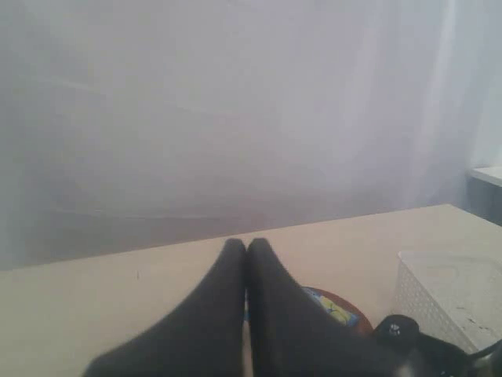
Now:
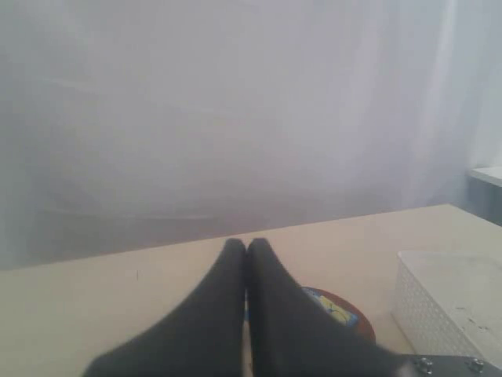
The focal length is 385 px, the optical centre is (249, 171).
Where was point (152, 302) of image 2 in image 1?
[153, 302]
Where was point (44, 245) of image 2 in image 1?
[45, 245]
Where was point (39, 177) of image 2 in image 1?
[40, 177]
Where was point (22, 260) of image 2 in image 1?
[23, 260]
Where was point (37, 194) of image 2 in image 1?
[38, 194]
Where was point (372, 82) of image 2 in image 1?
[372, 82]
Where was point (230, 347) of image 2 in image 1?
on the gripper
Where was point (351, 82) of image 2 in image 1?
[351, 82]
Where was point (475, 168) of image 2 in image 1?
[475, 168]
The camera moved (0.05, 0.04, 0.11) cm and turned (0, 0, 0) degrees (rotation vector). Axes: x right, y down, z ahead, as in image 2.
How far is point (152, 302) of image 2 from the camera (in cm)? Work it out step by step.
Match in image 1: (153, 302)
Lens distortion: small
With the camera's turn undone = (153, 302) rotated by (0, 0, 0) degrees = (153, 302)
Disparity in x = 153 - 152 = 1 px, too small to triangulate
Depth by eye ≈ 57.6 cm
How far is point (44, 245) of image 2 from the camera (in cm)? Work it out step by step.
Match in image 1: (45, 245)
Lens distortion: small
With the camera's turn undone = (45, 245) rotated by (0, 0, 0) degrees = (45, 245)
Disparity in x = 45 - 44 = 1 px, too small to triangulate
Depth by eye ≈ 73.6 cm
